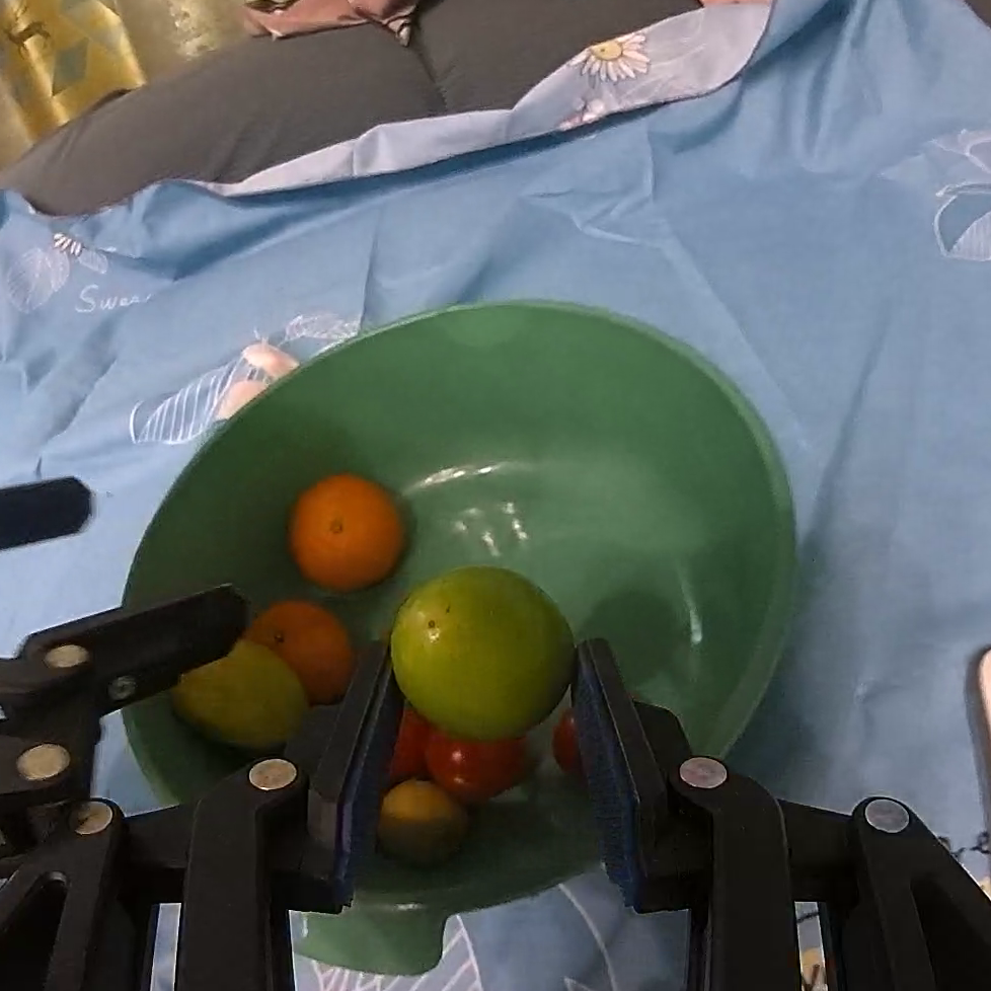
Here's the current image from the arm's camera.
which is wider irl, the orange @ column 346, row 534 or the green fruit @ column 481, row 649? the orange
What horizontal direction, left or right, takes the blue flowered cloth @ column 836, row 186 to the green fruit @ column 481, row 649 in this picture? left
Getting the green bowl @ column 572, row 447 to the orange @ column 346, row 534 means moving it which way on screen, right or left? left
